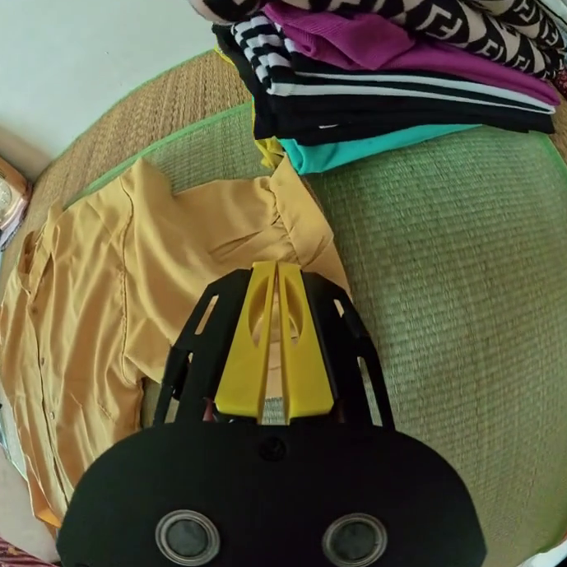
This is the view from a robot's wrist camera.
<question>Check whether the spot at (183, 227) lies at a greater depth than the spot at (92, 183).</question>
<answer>no</answer>
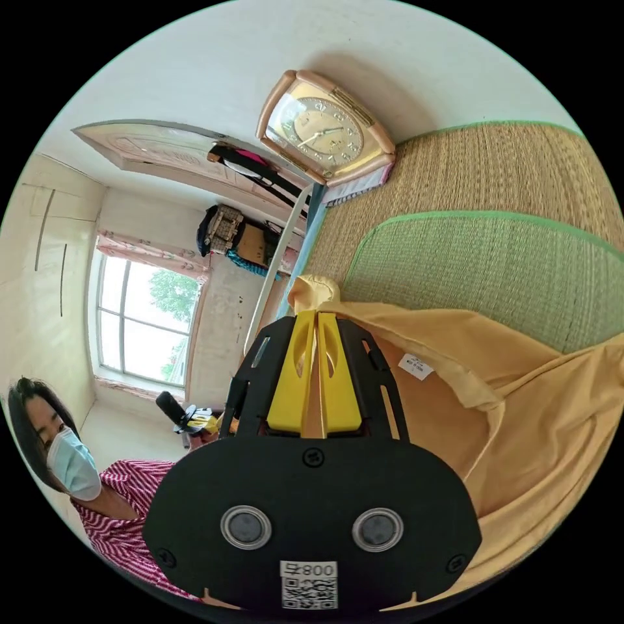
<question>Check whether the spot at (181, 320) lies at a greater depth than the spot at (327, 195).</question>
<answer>yes</answer>
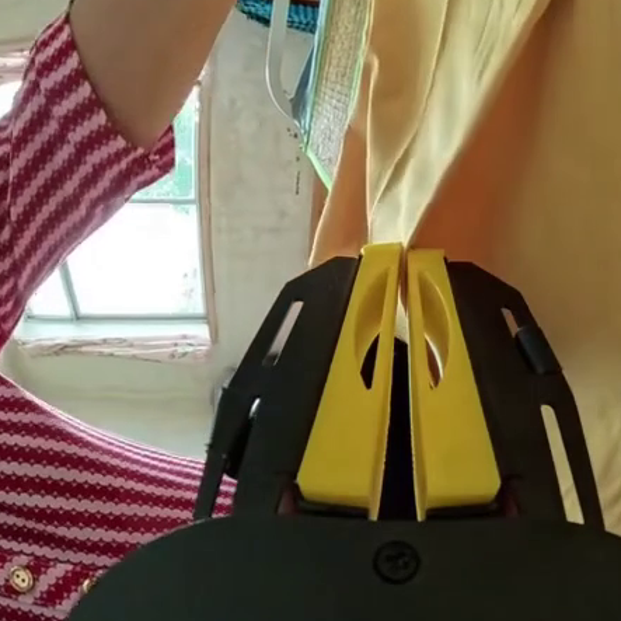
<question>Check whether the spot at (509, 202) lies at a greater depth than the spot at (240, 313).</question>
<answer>no</answer>
